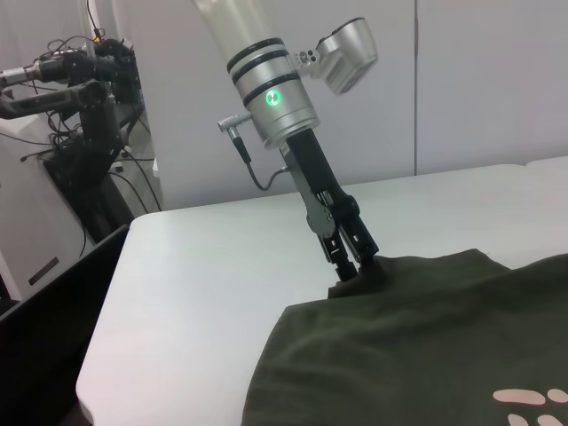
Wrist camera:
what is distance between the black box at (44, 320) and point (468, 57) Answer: 67.4cm
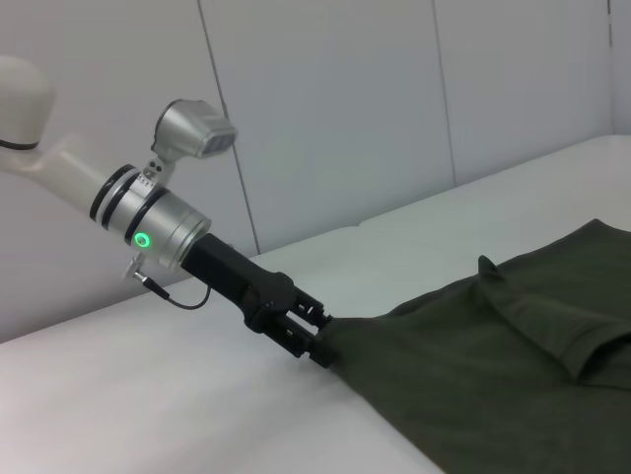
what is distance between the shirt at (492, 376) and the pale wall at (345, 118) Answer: 57.9cm
